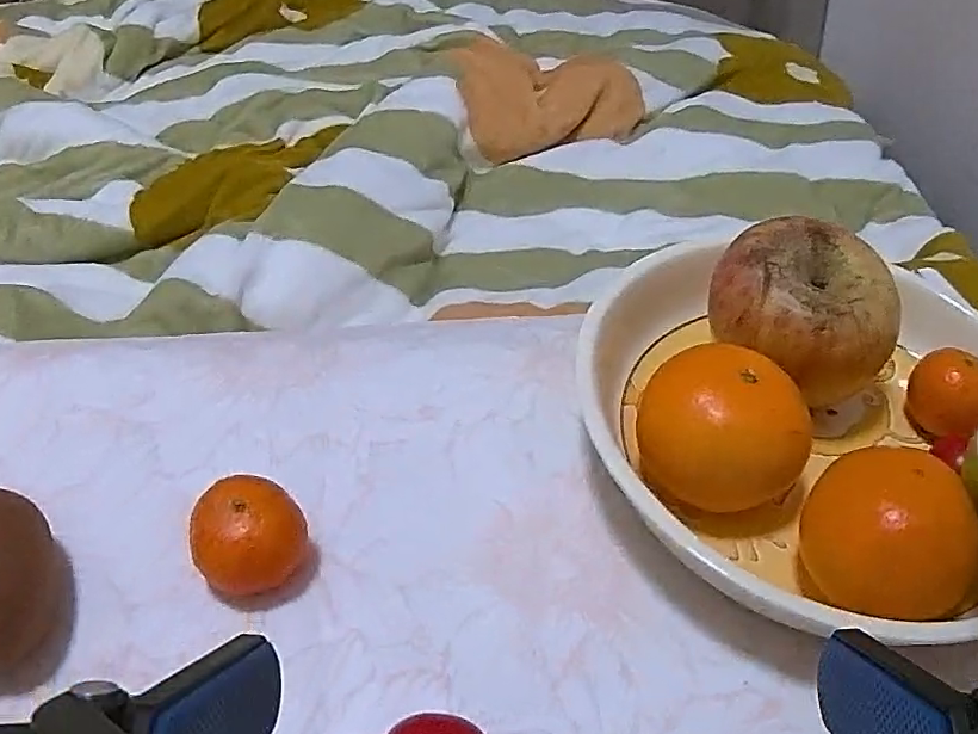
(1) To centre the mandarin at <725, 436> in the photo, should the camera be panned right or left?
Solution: right
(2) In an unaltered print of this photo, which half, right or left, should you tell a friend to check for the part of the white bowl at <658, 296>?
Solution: right
